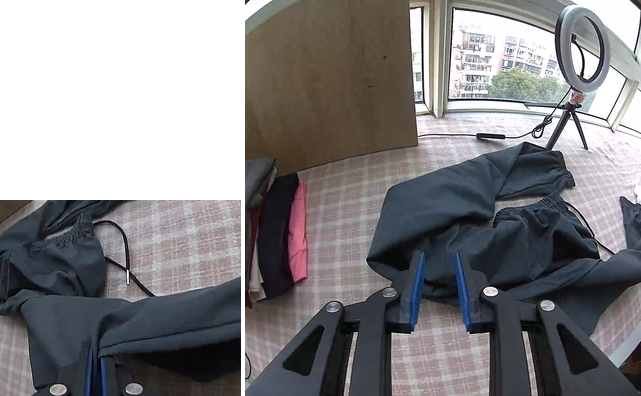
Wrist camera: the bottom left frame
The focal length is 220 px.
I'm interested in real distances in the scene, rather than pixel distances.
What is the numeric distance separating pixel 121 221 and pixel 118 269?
3.12 inches

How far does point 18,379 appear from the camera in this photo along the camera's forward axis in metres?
0.32

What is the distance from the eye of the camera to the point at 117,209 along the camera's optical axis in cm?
31.9

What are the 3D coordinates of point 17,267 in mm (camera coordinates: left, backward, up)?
(152, -291, 46)

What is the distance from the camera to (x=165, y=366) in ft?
0.66

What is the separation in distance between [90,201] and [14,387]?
35.5 cm

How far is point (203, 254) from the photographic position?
8.80 inches

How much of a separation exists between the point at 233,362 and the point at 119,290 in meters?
0.16

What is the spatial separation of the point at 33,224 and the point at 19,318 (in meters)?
0.20

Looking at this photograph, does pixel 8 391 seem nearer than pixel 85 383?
No

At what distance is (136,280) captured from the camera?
0.26 metres

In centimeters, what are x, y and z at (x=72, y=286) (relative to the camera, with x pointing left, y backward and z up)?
(6.2, -27.2, 1.4)

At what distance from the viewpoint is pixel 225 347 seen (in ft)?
0.56

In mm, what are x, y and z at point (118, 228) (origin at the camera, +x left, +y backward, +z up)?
(2, -301, 100)

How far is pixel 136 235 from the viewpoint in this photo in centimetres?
28.3

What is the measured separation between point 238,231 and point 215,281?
6.6cm

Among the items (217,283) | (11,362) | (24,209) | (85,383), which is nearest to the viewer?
(85,383)

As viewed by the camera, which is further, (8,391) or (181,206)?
(8,391)

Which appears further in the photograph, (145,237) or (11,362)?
(11,362)

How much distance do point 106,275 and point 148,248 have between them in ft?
0.22

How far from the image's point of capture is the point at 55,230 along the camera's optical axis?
38.9 cm

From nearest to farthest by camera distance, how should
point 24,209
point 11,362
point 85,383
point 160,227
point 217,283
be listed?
point 85,383 < point 217,283 < point 160,227 < point 11,362 < point 24,209

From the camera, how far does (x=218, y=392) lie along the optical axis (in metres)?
0.17
